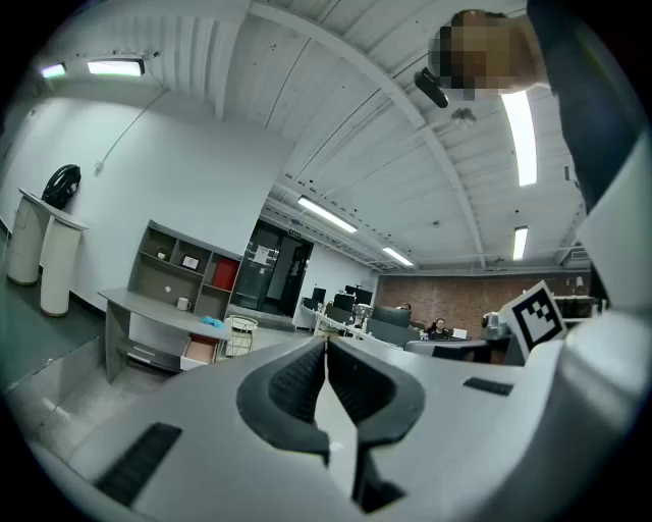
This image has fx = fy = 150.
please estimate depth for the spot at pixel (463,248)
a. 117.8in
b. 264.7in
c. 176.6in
a
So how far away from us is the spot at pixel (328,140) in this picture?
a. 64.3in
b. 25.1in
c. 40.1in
a
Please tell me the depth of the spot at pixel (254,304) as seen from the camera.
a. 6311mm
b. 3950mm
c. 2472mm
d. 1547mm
b
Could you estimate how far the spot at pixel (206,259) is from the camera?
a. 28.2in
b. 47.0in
b
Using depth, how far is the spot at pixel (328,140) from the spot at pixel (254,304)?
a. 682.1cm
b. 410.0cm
b
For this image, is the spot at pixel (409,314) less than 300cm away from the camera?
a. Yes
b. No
a
